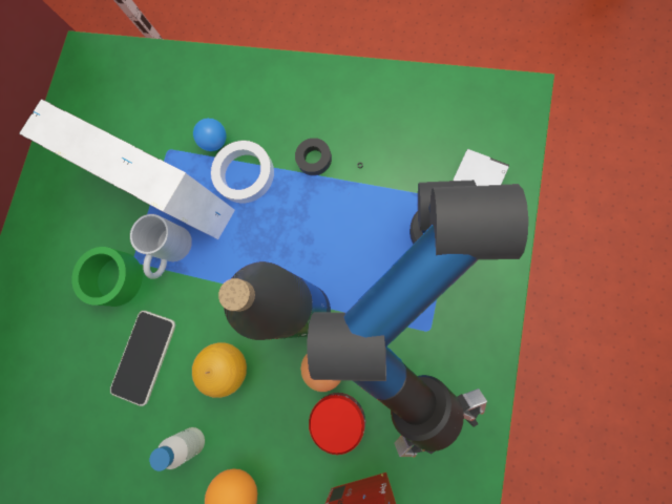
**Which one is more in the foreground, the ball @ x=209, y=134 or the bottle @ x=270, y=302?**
The bottle.

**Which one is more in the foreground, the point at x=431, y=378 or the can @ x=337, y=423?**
The point at x=431, y=378.

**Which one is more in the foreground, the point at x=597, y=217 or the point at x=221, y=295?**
The point at x=221, y=295.

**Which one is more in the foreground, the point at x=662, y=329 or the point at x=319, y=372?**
The point at x=319, y=372.

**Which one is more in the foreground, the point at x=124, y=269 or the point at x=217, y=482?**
The point at x=217, y=482.

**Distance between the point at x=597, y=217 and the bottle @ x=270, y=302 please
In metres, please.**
1.352 m.

